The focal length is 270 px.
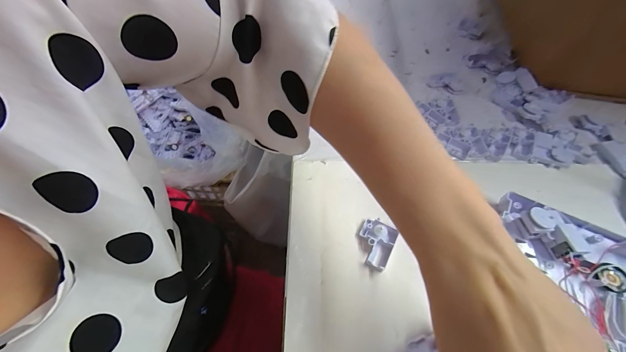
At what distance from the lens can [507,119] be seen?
0.39m

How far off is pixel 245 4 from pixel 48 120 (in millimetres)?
138

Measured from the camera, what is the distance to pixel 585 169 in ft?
1.11

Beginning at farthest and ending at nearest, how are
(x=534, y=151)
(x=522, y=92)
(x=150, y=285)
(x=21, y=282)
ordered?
(x=522, y=92) → (x=534, y=151) → (x=150, y=285) → (x=21, y=282)

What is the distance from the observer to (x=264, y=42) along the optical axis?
0.20 metres

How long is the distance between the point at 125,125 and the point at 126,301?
0.14 meters

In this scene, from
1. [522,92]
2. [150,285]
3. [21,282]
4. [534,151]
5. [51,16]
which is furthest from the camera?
[522,92]

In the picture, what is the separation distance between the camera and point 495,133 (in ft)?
1.17

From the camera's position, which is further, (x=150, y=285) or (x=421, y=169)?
(x=150, y=285)

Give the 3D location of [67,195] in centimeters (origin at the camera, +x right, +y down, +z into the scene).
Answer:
(-15.6, 1.2, 17.4)

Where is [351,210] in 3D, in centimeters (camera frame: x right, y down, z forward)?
(4.3, 3.7, 30.1)

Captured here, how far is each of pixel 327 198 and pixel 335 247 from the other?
2.27 inches

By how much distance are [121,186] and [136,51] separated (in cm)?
9.2

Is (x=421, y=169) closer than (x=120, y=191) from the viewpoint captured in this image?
Yes

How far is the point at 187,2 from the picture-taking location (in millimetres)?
174

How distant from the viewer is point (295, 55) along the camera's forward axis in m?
0.19

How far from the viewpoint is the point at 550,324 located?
13.3cm

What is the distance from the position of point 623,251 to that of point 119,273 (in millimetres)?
450

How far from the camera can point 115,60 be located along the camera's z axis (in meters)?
0.18

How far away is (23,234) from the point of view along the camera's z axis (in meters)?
0.17

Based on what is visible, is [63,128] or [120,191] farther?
[120,191]

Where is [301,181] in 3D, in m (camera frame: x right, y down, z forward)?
(-0.014, 0.007, 0.321)

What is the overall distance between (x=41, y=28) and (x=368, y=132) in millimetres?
186
